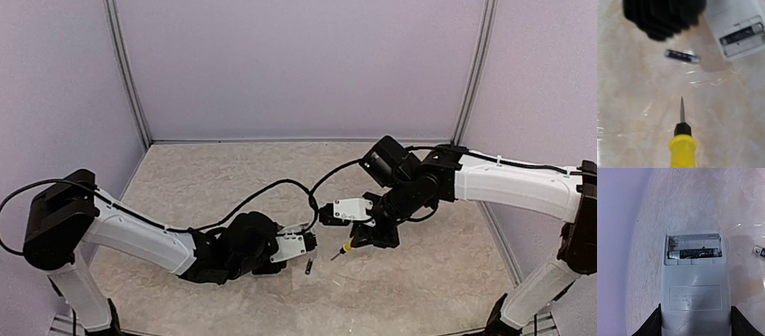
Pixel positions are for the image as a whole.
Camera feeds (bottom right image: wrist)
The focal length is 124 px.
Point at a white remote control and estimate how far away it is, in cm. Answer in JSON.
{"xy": [695, 283], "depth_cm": 9.0}
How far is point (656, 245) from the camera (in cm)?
30.0
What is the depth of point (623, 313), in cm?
51.5
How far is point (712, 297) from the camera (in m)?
0.09
